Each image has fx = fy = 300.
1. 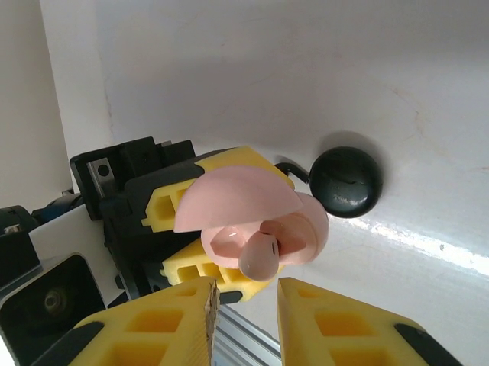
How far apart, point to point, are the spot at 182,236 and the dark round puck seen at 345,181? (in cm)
about 11 centimetres
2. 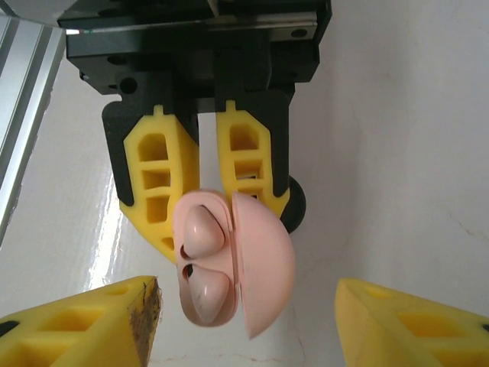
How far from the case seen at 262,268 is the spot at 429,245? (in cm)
about 20 centimetres
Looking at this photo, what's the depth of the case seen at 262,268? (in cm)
about 8 centimetres
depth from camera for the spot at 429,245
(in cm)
about 23 centimetres
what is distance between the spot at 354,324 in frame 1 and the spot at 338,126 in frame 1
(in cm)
about 16 centimetres
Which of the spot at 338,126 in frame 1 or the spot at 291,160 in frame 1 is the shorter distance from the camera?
the spot at 338,126 in frame 1
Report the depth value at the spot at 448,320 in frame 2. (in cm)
about 6 centimetres
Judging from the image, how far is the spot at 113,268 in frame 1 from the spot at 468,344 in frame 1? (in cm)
about 22 centimetres
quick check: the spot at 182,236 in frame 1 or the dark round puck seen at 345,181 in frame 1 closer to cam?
the spot at 182,236 in frame 1
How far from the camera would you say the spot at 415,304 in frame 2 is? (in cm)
about 7 centimetres
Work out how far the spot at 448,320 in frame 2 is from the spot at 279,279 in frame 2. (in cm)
about 4 centimetres
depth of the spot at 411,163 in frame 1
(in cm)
about 18 centimetres
